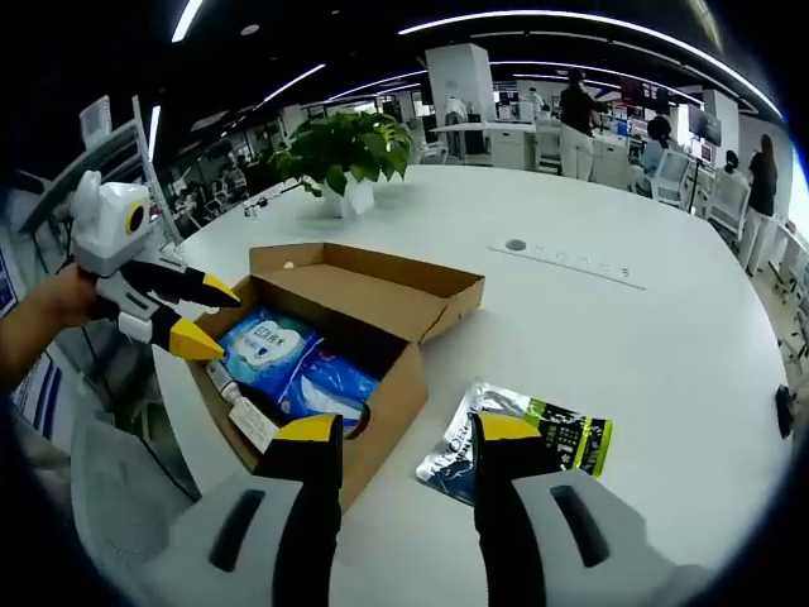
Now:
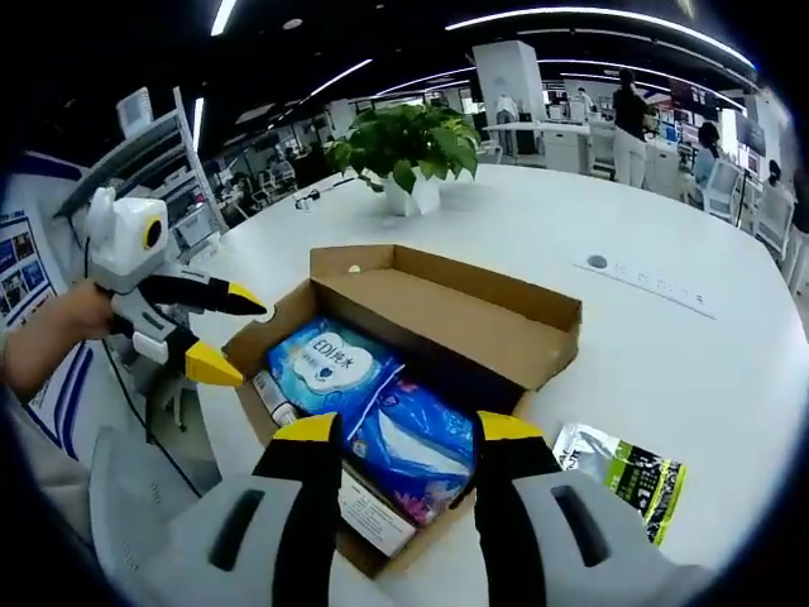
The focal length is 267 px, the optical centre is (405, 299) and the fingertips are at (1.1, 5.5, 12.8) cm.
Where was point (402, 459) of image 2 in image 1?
[317, 411]
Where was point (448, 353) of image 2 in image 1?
[358, 324]
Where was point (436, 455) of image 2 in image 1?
[345, 408]
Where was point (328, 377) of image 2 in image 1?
[263, 354]
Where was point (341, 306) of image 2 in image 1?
[278, 296]
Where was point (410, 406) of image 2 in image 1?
[328, 371]
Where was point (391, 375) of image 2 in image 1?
[312, 347]
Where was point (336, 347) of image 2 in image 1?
[272, 331]
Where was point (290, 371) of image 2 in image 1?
[235, 355]
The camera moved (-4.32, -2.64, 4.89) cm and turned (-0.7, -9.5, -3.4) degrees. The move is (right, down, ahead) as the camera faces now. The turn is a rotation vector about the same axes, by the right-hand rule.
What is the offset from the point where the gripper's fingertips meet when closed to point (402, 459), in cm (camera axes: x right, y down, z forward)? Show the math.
In image 1: (317, 411)
Lens distortion: too large to triangulate
Estimated depth ≈ 16.8 cm
Right of the camera ≈ -0.2 cm
Down from the camera ≈ 11.6 cm
Offset = (right, down, depth) - fingertips = (-0.2, 11.6, 16.8) - (1.1, 5.5, 12.8) = (-1.3, 6.1, 4.0) cm
If I closed now, would that point be between the fingertips? no
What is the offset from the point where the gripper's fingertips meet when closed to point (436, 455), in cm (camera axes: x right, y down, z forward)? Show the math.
In image 1: (345, 408)
Lens distortion: too large to triangulate
Estimated depth ≈ 17.1 cm
Right of the camera ≈ 2.3 cm
Down from the camera ≈ 11.5 cm
Offset = (right, down, depth) - fingertips = (2.3, 11.5, 17.1) - (1.1, 5.5, 12.8) = (1.2, 6.0, 4.3) cm
If I closed now, would that point be between the fingertips? no
